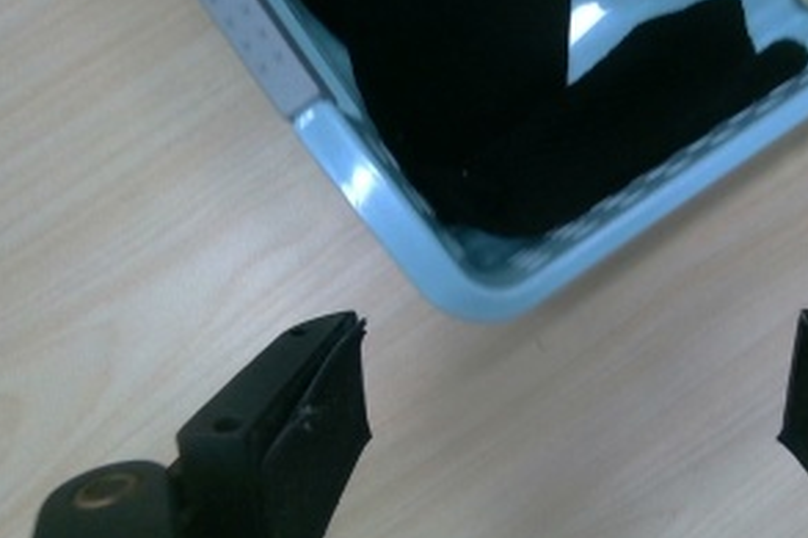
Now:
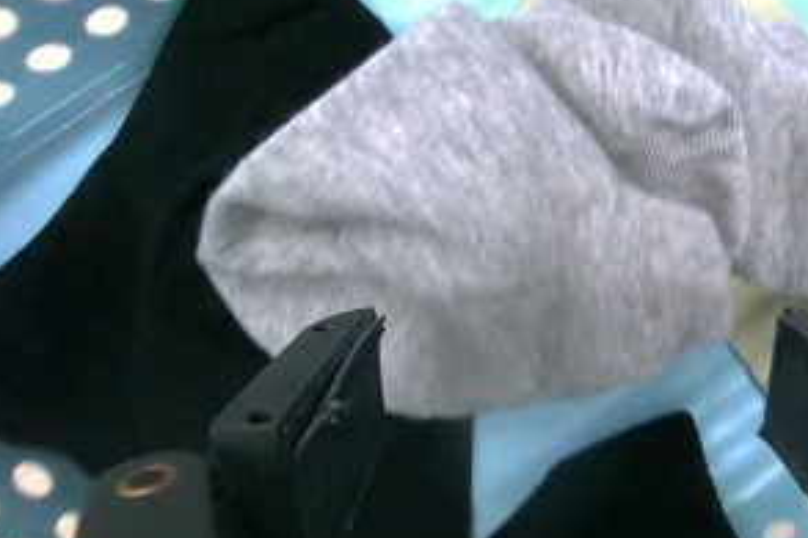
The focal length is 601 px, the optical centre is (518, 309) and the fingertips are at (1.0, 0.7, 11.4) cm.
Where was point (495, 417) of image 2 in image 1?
out of view
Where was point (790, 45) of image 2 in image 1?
out of view
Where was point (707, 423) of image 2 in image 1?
[749, 2]
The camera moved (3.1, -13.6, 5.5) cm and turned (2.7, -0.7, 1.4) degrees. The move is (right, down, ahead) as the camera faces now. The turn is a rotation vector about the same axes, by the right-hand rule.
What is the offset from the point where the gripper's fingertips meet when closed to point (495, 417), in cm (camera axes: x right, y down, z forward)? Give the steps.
In image 1: out of view, so can't triangulate
Estimated depth ≈ 16.4 cm
Right of the camera = (x - centre x) × depth / focal length = (495 - 518) × 16.4 / 601 = -0.6 cm
Down from the camera = (y - centre y) × depth / focal length = (417 - 309) × 16.4 / 601 = 2.9 cm
Offset = (right, down, depth) - fingertips = (-0.6, 2.9, 16.4) - (1.0, 0.7, 11.4) = (-1.6, 2.2, 5.0) cm
Is that point where the fingertips would close? no
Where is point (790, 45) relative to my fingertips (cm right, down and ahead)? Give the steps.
In image 1: out of view, so can't triangulate
Estimated depth ≈ 13.2 cm
Right of the camera = (x - centre x) × depth / focal length = (790 - 518) × 13.2 / 601 = 6.0 cm
Down from the camera = (y - centre y) × depth / focal length = (45 - 309) × 13.2 / 601 = -5.8 cm
Offset = (right, down, depth) - fingertips = (6.0, -5.8, 13.2) - (1.0, 0.7, 11.4) = (5.0, -6.5, 1.8) cm
Is that point where the fingertips would close? no
